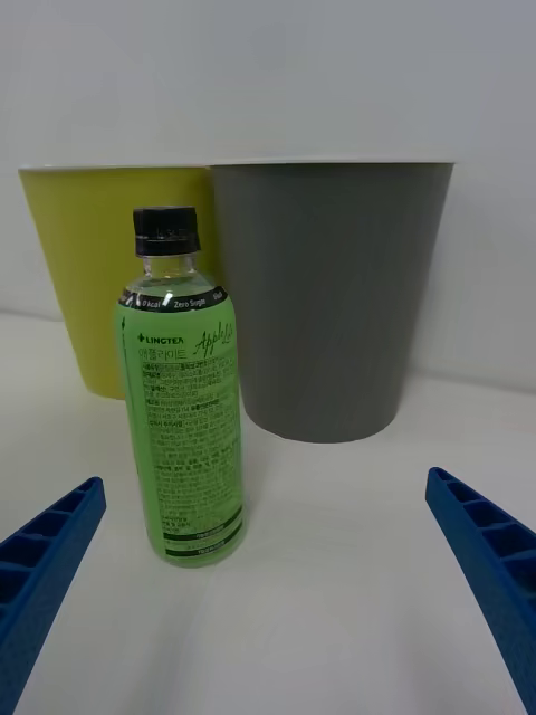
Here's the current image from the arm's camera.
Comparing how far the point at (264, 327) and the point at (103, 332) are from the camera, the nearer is the point at (264, 327).
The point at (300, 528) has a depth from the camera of 296 millimeters.
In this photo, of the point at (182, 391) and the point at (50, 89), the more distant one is the point at (50, 89).
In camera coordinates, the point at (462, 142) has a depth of 409 millimeters.
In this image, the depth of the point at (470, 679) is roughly 206 millimeters.
